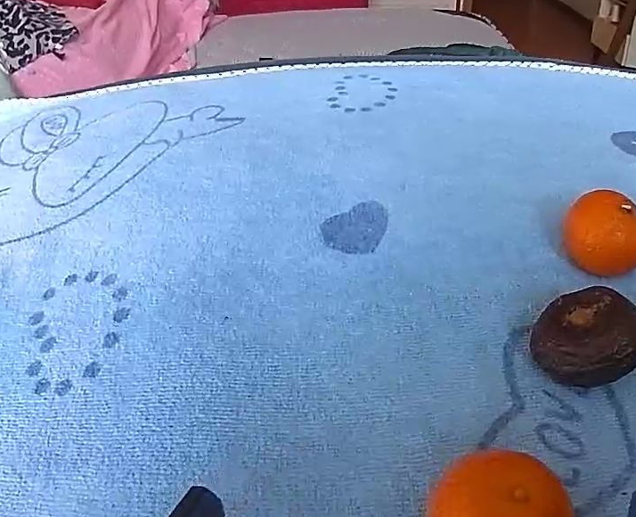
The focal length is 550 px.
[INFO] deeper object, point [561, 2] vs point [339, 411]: point [561, 2]
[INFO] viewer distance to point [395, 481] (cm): 16
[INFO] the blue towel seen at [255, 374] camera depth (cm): 19
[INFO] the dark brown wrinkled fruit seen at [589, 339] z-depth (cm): 17
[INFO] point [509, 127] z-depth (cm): 33
